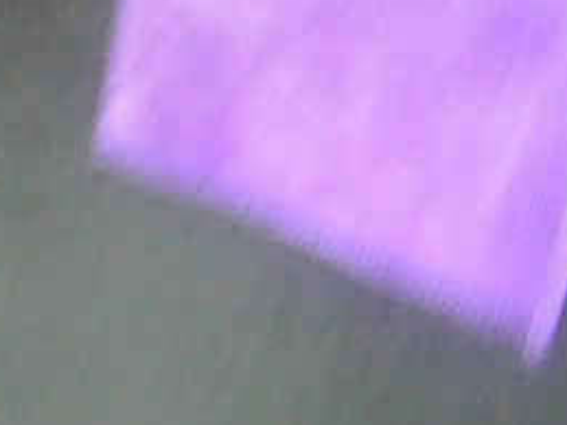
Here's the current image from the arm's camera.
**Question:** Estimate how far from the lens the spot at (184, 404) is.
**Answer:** 0.306 m.

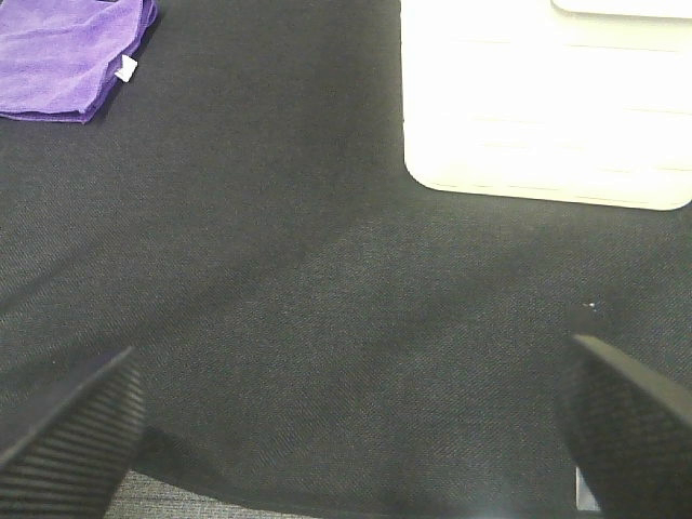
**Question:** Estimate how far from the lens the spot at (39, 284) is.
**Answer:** 0.354 m.

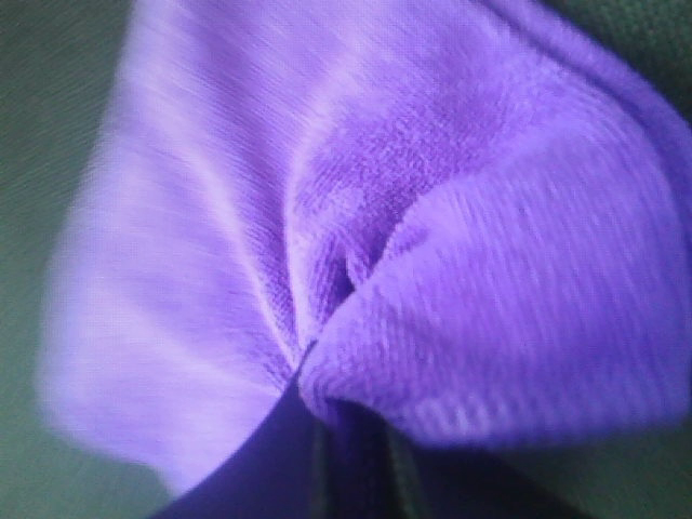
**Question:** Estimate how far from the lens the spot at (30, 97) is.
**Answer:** 0.163 m.

